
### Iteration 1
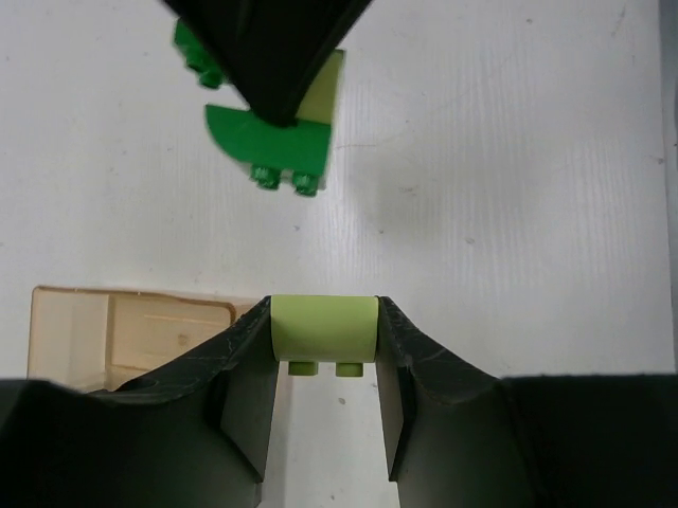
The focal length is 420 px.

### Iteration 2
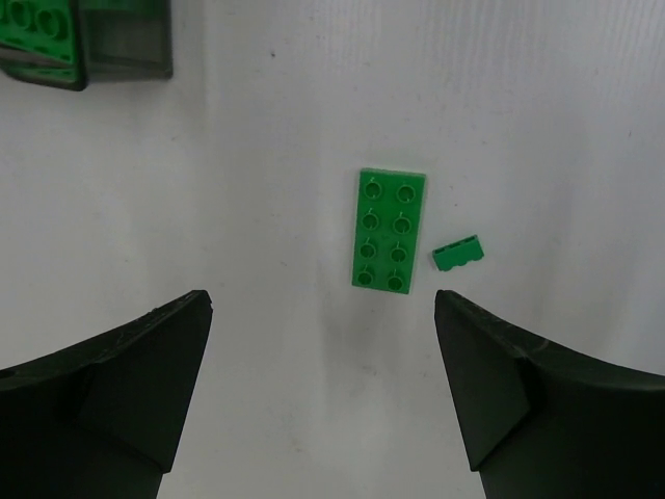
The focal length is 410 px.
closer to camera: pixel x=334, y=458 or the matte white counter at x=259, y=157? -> The matte white counter at x=259, y=157.
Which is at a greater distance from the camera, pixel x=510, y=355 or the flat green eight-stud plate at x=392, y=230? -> The flat green eight-stud plate at x=392, y=230.
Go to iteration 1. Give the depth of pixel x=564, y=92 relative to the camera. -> 26.3 cm.
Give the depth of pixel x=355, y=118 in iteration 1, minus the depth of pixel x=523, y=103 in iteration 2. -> 12.0 cm.
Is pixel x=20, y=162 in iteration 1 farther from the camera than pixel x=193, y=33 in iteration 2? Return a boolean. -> True
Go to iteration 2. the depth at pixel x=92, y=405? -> 8.0 cm.
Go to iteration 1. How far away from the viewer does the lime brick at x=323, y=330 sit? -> 12.3 cm.
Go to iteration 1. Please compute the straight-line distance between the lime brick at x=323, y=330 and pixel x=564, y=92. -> 24.1 cm.
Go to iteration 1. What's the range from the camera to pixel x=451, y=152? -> 27.9 cm.
